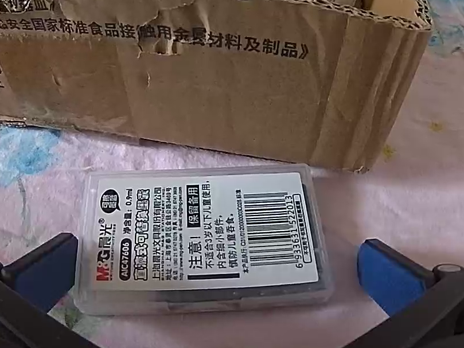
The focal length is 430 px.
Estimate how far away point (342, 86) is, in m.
0.132
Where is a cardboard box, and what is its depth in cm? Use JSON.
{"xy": [150, 53], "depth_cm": 13.7}
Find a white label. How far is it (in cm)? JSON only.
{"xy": [233, 231], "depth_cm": 14.8}
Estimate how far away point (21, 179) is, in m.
0.170
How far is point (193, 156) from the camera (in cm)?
17.8
